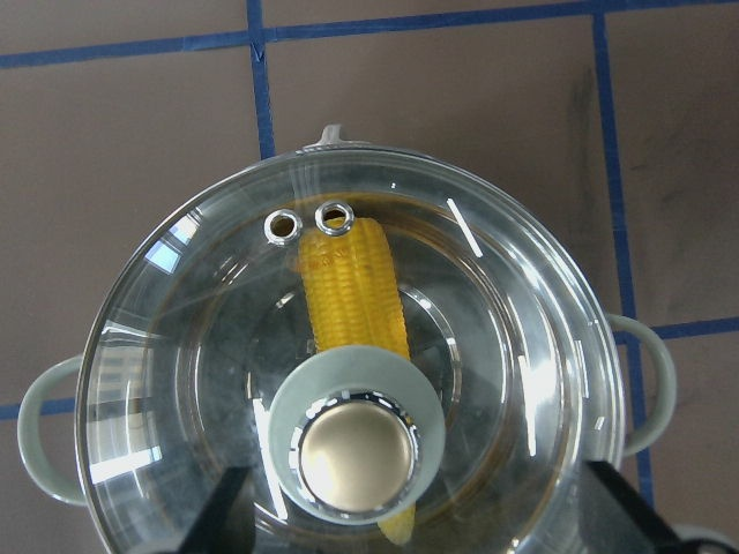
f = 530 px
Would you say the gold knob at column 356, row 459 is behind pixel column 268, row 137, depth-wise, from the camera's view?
No.
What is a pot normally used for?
Cooking food.
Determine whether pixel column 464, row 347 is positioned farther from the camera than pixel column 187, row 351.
Yes.
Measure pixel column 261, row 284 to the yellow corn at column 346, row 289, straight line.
~0.053 m.
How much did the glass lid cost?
The photo doesn't show the lid's price, so I can't tell.
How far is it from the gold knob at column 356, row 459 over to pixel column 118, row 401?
~0.125 m.
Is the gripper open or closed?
The gripper is open, with its two dark fingers spread apart.
